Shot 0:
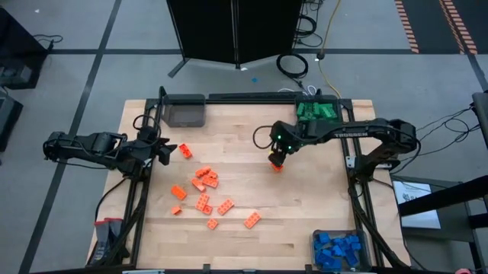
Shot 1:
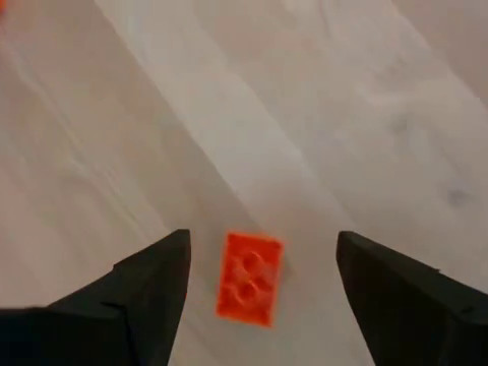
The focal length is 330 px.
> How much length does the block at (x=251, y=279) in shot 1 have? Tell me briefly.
Roughly 45 millimeters at its longest.
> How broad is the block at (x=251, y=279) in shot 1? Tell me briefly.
31 millimeters
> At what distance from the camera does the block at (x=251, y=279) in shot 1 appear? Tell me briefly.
Roughly 171 millimeters from the viewpoint.
